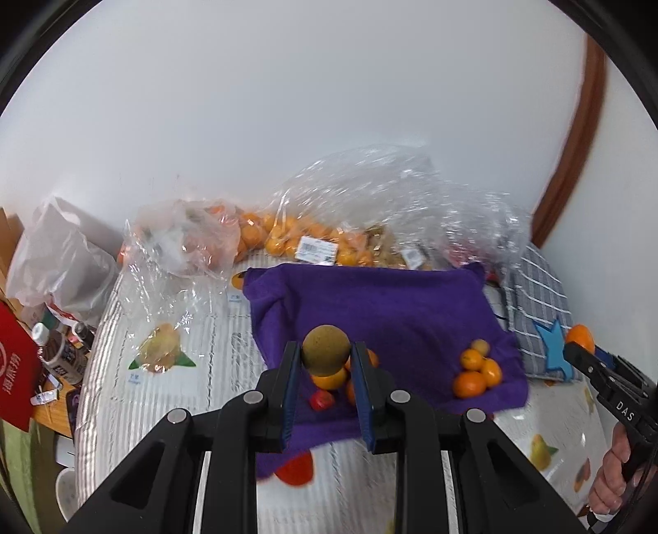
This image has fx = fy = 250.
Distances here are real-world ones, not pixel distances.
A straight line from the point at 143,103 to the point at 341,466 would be 558 millimeters long.
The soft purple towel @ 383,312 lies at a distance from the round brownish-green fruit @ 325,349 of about 243 millimeters.
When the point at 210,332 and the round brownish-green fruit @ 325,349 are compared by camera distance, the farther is the point at 210,332.
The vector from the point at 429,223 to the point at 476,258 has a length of 110 millimeters.
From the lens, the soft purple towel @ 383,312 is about 344 millimeters away.
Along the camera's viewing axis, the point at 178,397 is 218 millimeters out.
